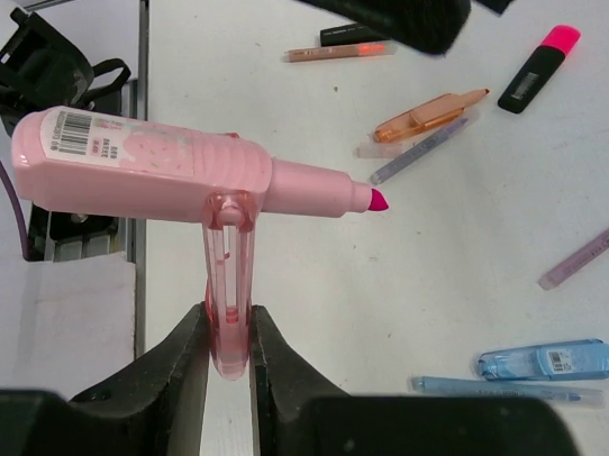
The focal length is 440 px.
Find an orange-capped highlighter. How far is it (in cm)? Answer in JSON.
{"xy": [435, 114], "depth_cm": 40.8}
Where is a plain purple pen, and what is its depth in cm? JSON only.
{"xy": [580, 260], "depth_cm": 33.4}
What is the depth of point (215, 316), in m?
0.120
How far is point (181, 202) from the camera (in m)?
0.088
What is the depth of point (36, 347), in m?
0.401
